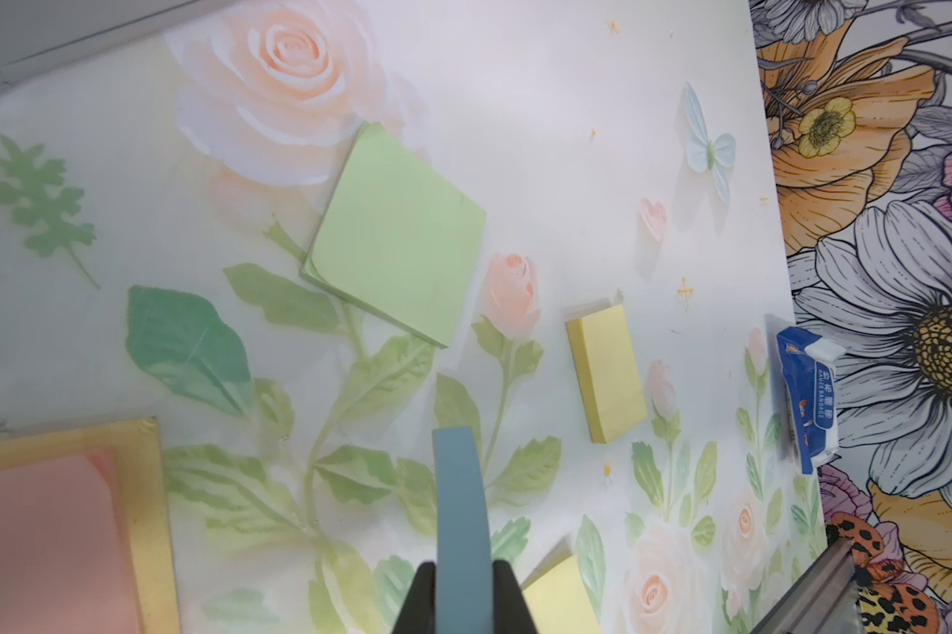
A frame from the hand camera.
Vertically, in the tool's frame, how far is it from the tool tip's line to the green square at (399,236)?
3.8cm up

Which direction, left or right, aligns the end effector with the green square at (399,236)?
left

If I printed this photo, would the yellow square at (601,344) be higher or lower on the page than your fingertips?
higher

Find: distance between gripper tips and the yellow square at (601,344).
21.3cm

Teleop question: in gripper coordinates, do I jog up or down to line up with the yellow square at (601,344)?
down

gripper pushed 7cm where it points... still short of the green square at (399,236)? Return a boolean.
true

